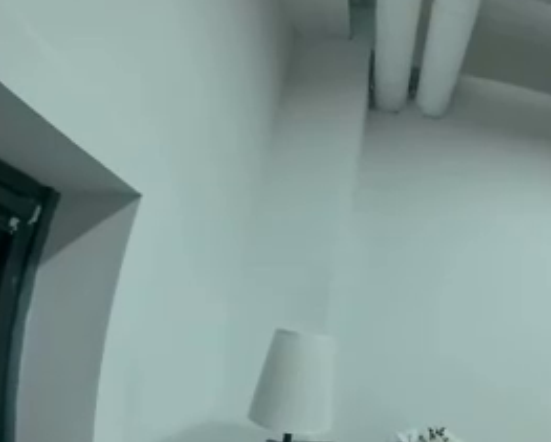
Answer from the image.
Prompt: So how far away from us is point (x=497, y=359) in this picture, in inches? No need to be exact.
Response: Roughly 38 in from the viewpoint.

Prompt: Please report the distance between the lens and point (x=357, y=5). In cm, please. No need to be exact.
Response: I'd estimate 158 cm.

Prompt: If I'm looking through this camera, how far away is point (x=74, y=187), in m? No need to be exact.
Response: Depth: 0.73 m.

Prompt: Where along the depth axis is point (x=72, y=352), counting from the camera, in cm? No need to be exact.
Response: Depth: 61 cm.

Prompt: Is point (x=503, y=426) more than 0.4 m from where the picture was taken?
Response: yes

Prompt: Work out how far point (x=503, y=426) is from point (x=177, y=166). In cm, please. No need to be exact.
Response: Around 145 cm, point to point.

